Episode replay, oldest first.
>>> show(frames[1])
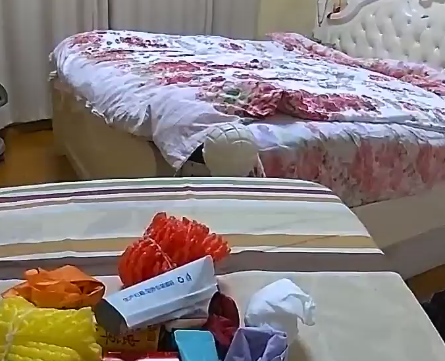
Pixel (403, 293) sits 1.0 feet from the camera.
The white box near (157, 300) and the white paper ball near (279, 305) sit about 0.2 feet from each other.
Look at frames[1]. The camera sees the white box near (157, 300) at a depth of 0.7 feet.
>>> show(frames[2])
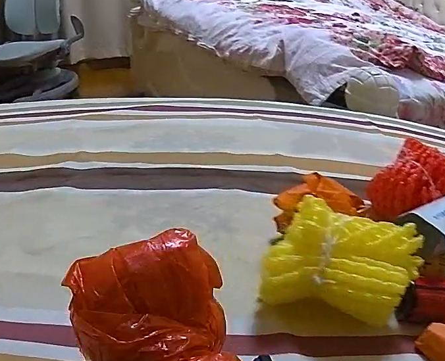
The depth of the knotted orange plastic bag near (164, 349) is 0.3 feet.
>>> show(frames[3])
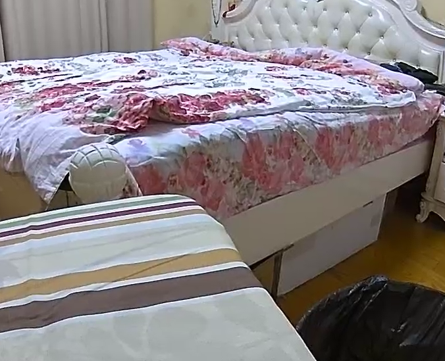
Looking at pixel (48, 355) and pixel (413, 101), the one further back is pixel (413, 101).
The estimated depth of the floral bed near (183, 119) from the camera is 2.7 feet.
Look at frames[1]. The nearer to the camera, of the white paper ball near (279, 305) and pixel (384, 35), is the white paper ball near (279, 305).
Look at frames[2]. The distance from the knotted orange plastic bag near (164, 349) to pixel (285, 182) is 0.7 feet.
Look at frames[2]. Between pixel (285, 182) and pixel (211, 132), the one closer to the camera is pixel (285, 182).
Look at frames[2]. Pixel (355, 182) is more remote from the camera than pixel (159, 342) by 0.7 feet.
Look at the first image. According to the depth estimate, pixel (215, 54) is 5.8 feet from the camera.
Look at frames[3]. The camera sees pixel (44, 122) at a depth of 2.3 feet.
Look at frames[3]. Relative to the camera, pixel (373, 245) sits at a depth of 5.2 feet.
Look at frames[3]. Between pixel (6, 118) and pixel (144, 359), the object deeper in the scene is pixel (6, 118).
